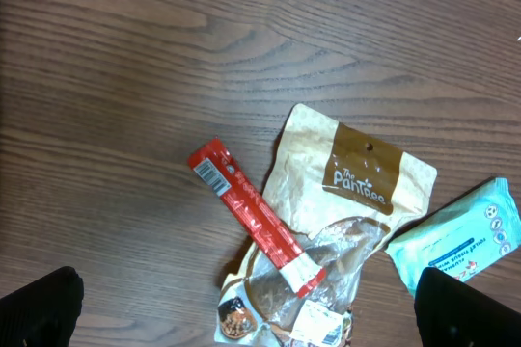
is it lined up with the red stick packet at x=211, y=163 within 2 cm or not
no

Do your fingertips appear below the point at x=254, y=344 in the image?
no

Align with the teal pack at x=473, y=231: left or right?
right

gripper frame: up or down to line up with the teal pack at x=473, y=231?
down

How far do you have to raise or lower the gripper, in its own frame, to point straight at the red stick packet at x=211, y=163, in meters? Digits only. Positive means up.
-0.036

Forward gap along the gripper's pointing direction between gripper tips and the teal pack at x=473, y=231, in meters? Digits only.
0.170

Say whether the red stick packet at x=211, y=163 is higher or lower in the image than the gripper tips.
higher

